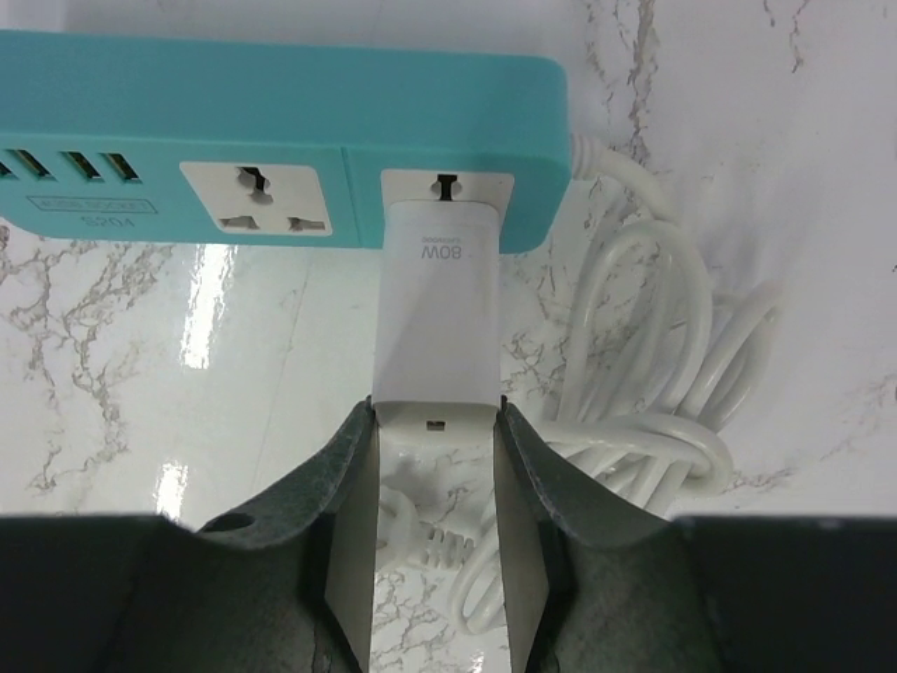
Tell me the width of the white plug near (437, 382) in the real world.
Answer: 29mm
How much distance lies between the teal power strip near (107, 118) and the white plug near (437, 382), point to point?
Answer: 99mm
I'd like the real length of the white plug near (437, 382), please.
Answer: 63mm
